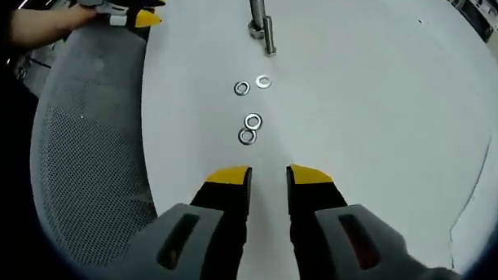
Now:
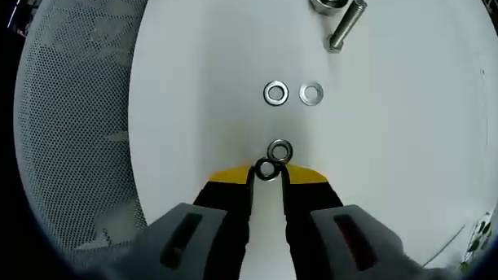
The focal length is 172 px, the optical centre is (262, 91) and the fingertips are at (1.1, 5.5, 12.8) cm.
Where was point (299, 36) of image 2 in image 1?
[247, 54]
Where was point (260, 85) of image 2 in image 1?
[231, 87]
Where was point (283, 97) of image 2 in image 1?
[247, 88]
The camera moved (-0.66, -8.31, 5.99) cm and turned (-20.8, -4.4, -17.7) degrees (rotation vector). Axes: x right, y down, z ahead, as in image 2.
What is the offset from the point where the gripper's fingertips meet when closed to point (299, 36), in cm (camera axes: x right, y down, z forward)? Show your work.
Match in image 1: (247, 54)
Lens distortion: small
With the camera's turn undone = (247, 54) rotated by (20.8, 4.4, 17.7) degrees = (283, -21)
Parallax in y = -21 - 36 = -57 px
Pixels from centre = -21 - 91 = -112 px
Depth = (focal length · move down - pixels from centre · move ahead) / parallax = (172 · (-8.31) - (-112) · 5.99) / (-57) = (-1429.32 - (-670.88)) / (-57) = -758.44 / (-57) = 13.3 cm
Right of the camera ≈ 3.0 cm
Down from the camera ≈ -4.5 cm
Offset = (right, down, depth) - fingertips = (3.0, -4.5, 13.3) - (1.1, 5.5, 12.8) = (1.9, -10.0, 0.5) cm
If I closed now, would that point be between the fingertips? no
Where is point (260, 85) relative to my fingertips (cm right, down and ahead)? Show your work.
Match in image 1: (231, 87)
Lens distortion: small
With the camera's turn undone = (231, 87) rotated by (20.8, 4.4, 17.7) degrees = (255, 14)
Parallax in y = 14 - 85 = -71 px
Pixels from centre = 14 - 91 = -77 px
Depth = (focal length · move down - pixels from centre · move ahead) / parallax = (172 · (-8.31) - (-77) · 5.99) / (-71) = (-1429.32 - (-461.23)) / (-71) = -968.09 / (-71) = 13.6 cm
Right of the camera = (x - centre x) · depth / focal length = (260 - 262) · 13.6 / 172 = -0.2 cm
Down from the camera = (y - centre y) · depth / focal length = (85 - 91) · 13.6 / 172 = -0.5 cm
Offset = (right, down, depth) - fingertips = (-0.2, -0.5, 13.6) - (1.1, 5.5, 12.8) = (-1.3, -6.0, 0.8) cm
If I closed now, would that point be between the fingertips? no
